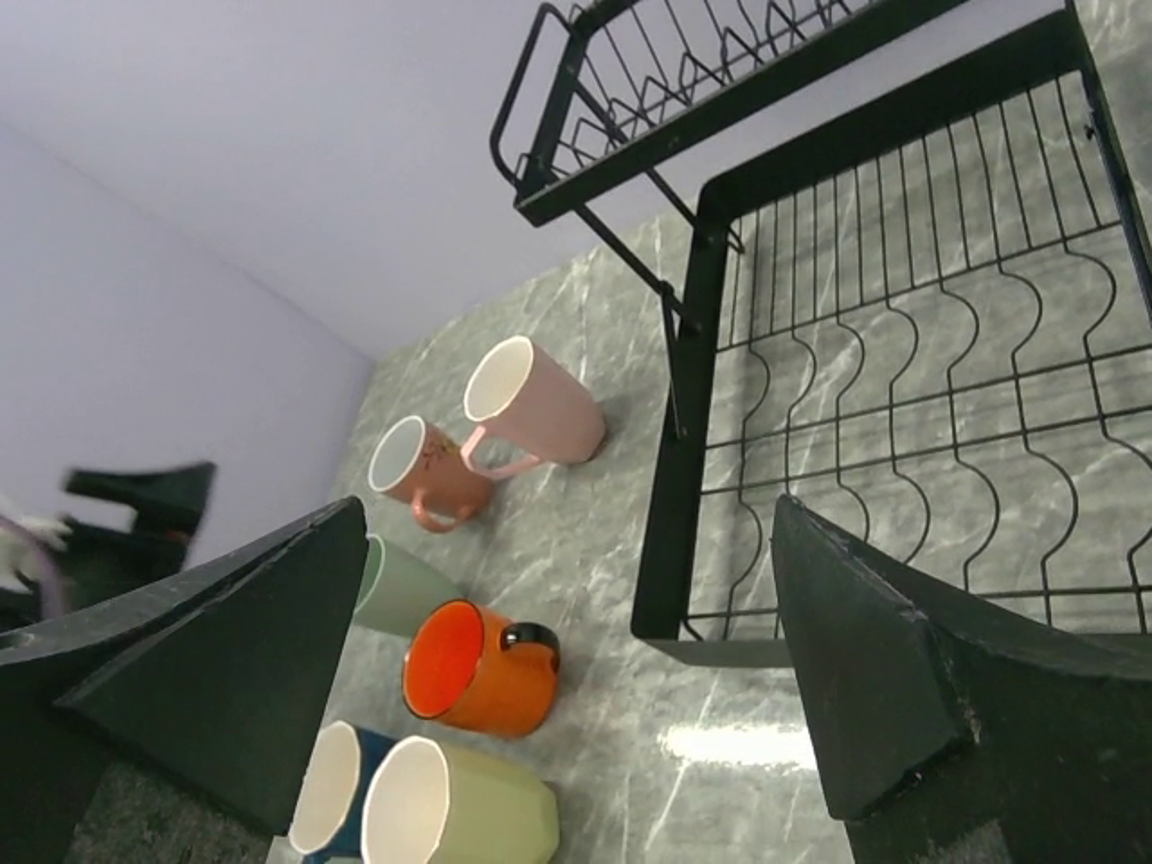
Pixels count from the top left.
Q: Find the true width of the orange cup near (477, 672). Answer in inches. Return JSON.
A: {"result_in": 3.3}
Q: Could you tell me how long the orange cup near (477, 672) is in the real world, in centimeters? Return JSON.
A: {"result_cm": 11.7}
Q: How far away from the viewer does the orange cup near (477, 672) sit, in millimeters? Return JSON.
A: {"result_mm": 482}
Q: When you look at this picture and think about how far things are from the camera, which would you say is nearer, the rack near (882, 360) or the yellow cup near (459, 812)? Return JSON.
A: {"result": "yellow cup"}
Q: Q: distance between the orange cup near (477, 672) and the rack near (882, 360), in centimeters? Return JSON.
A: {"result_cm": 35.2}
